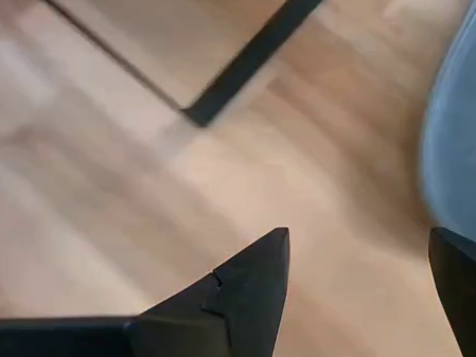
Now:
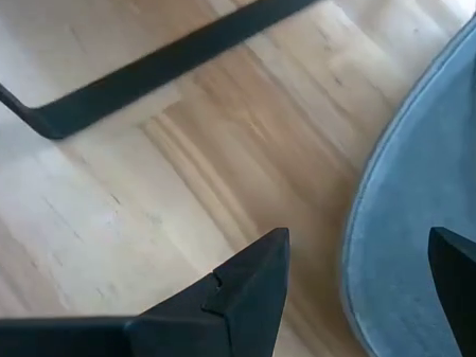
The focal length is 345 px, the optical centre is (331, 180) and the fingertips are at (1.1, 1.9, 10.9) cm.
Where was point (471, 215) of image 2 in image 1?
out of view
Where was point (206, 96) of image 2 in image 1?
[293, 69]
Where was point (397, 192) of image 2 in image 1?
[458, 119]
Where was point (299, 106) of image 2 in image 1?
[366, 60]
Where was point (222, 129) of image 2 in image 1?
[310, 92]
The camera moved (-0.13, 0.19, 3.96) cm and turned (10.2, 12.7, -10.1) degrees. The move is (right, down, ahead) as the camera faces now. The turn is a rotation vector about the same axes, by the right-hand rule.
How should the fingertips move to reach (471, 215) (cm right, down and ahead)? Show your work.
In image 1: out of view, so can't triangulate
Depth ≈ 14.9 cm
Right of the camera = (x − centre x) × depth / focal length = (471 − 331) × 14.9 / 345 = 6.0 cm
Down from the camera = (y − centre y) × depth / focal length = (215 − 180) × 14.9 / 345 = 1.5 cm
Offset = (right, down, depth) − fingertips = (6.0, 1.5, 14.9) − (1.1, 1.9, 10.9) = (4.9, -0.4, 4.0) cm
If I closed now, would that point be between the fingertips? no
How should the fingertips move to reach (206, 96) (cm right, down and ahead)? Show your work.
In image 1: (293, 69)
Lens distortion: small
Without the rotation = (293, 69) rotated by (-10.2, -12.7, 10.1) degrees = (231, 119)
Parallax in x = 231 − 206 = 25 px
Pixels from centre = 231 − 331 = -100 px
Depth = (focal length × move right − pixels from centre × move ahead) / parallax = (345 × (-0.13) − (-100) × 3.96) / 25 = (-44.85 − (-396)) / 25 = 351.15 / 25 = 14.0 cm
Right of the camera = (x − centre x) × depth / focal length = (206 − 331) × 14.0 / 345 = -5.1 cm
Down from the camera = (y − centre y) × depth / focal length = (96 − 180) × 14.0 / 345 = -3.4 cm
Offset = (right, down, depth) − fingertips = (-5.1, -3.4, 14.0) − (1.1, 1.9, 10.9) = (-6.2, -5.3, 3.1) cm
If I closed now, would that point be between the fingertips? no
